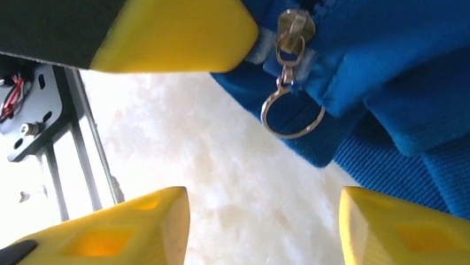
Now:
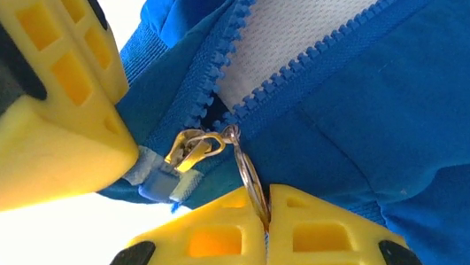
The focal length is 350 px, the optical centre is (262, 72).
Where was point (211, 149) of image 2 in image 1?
moved
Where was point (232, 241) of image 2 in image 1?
moved
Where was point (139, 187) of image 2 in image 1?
moved
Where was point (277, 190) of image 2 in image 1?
on the gripper
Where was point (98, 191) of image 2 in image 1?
moved
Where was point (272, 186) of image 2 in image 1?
on the gripper
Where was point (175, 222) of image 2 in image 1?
on the gripper
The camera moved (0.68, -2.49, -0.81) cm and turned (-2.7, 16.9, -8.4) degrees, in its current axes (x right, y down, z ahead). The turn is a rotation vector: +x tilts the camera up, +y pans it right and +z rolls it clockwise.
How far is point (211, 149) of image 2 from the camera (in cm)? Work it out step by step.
Same point in image 1: it moved, so can't triangulate
Depth by eye ≈ 9.6 cm
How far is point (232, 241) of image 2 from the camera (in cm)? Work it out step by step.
Same point in image 1: it moved, so can't triangulate
Depth by eye ≈ 7.2 cm
